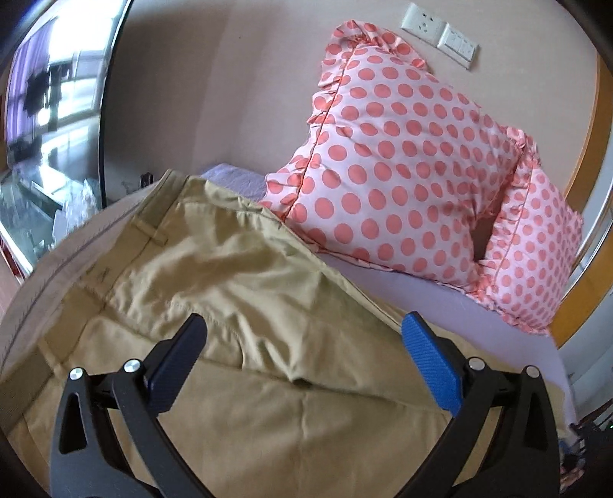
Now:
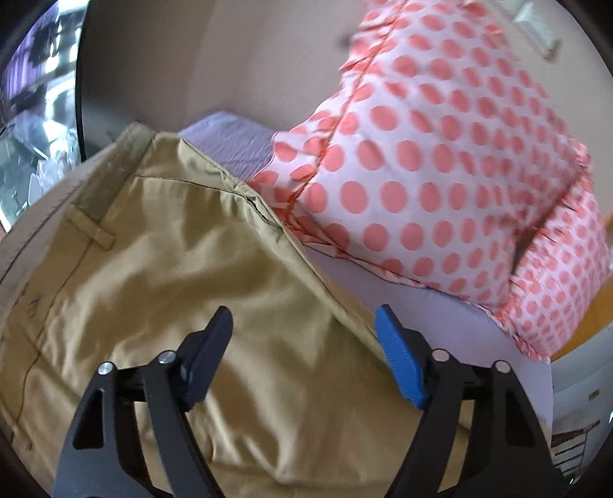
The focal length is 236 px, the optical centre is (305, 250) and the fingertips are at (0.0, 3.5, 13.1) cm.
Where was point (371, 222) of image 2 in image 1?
[339, 223]
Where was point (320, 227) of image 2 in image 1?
[305, 232]
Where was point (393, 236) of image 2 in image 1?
[356, 230]
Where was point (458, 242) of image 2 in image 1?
[409, 230]
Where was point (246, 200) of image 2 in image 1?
[255, 212]
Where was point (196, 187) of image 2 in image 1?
[221, 209]
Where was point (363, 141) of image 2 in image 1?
[325, 170]
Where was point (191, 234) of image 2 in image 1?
[220, 236]
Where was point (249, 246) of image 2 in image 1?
[258, 243]
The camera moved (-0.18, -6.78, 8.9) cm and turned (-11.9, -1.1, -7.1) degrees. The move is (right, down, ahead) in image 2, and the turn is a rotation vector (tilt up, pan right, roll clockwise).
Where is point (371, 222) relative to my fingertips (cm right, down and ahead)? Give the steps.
Same point in image 1: (339, 223)
Lens distortion: small
Without the rotation = (339, 223) rotated by (11.9, 1.1, 7.1) degrees = (352, 176)
Parallax in y = 176 - 222 = -46 px
Pixels from centre = 176 - 250 = -74 px
Depth = (focal length * move down - pixels from centre * move ahead) / parallax = (236 * (-6.78) - (-74) * 8.9) / (-46) = (-1600.08 - (-658.6)) / (-46) = -941.48 / (-46) = 20.5 cm
Right of the camera ≈ 6.0 cm
Down from the camera ≈ -2.5 cm
From the fingertips = (right, down, depth) - fingertips = (6.0, -2.5, 20.5) - (0.0, 3.5, 13.1) = (6.0, -6.0, 7.4) cm
If I closed now, would that point be between the fingertips? no
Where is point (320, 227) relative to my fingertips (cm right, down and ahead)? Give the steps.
Same point in image 1: (305, 232)
Lens distortion: small
Without the rotation = (305, 232) rotated by (11.9, 1.1, 7.1) degrees = (315, 182)
Parallax in y = 182 - 227 = -45 px
Pixels from centre = 182 - 250 = -68 px
Depth = (focal length * move down - pixels from centre * move ahead) / parallax = (236 * (-6.78) - (-68) * 8.9) / (-45) = (-1600.08 - (-605.2)) / (-45) = -994.88 / (-45) = 22.1 cm
Right of the camera = (x - centre x) * depth / focal length = (320 - 305) * 22.1 / 236 = 1.4 cm
Down from the camera = (y - centre y) * depth / focal length = (227 - 250) * 22.1 / 236 = -2.2 cm
From the fingertips = (right, down, depth) - fingertips = (1.4, -2.2, 22.1) - (0.0, 3.5, 13.1) = (1.4, -5.7, 9.0) cm
If I closed now, would that point be between the fingertips? no
